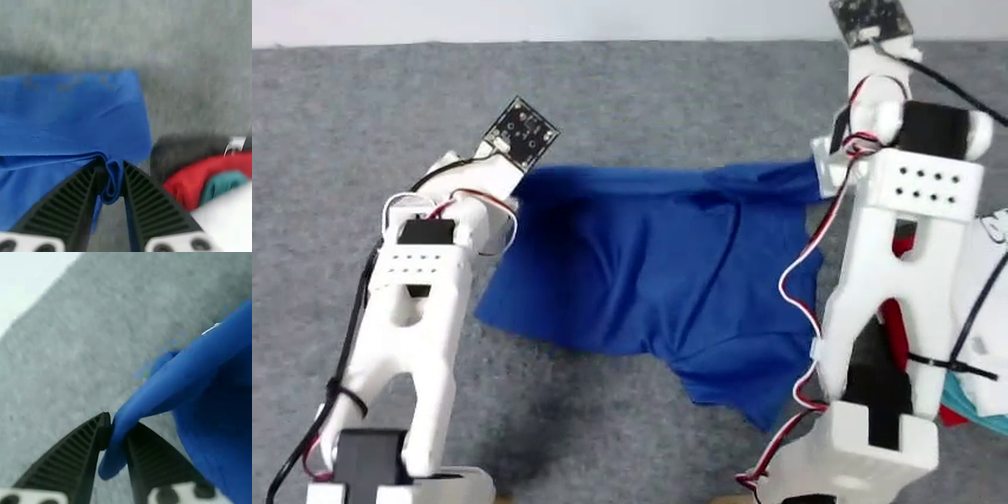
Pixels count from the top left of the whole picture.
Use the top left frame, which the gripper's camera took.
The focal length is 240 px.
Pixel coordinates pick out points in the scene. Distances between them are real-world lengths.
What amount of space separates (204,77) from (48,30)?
191 millimetres

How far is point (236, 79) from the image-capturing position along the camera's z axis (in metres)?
0.299

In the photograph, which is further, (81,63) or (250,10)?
(250,10)

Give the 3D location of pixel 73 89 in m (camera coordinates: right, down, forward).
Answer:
(-0.054, -0.038, 0.246)

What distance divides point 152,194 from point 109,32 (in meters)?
0.221

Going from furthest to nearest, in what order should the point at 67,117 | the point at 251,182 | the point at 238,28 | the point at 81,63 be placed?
the point at 238,28, the point at 81,63, the point at 67,117, the point at 251,182

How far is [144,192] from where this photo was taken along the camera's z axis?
0.347ft

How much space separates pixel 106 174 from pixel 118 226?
0.174 meters

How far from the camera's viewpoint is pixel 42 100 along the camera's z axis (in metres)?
0.236

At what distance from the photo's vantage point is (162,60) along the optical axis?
28.3 cm

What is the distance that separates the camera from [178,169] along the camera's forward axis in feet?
0.790

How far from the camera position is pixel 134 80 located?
0.847 feet

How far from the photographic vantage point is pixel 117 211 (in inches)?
10.78

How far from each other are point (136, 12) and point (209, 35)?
0.308 ft

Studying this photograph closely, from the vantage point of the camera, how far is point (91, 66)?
270 millimetres

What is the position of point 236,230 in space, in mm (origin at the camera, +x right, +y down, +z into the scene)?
(91, 86, 195)

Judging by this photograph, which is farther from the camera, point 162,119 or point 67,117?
point 162,119
